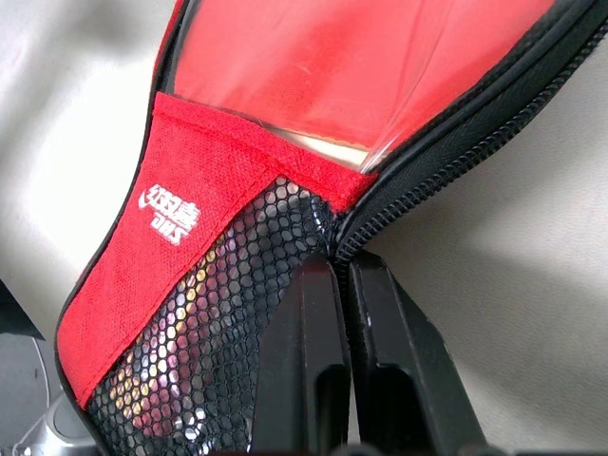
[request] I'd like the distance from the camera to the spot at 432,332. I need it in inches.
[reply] Maybe 2.6 inches.
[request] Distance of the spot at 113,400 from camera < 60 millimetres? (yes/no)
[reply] No.
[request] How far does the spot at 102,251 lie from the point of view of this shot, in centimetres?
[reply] 16.7 centimetres or so.
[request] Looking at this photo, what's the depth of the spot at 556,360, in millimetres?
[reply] The depth is 95 millimetres.
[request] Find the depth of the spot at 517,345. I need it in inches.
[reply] It's 3.9 inches away.
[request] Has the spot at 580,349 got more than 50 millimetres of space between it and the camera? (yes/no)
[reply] Yes.
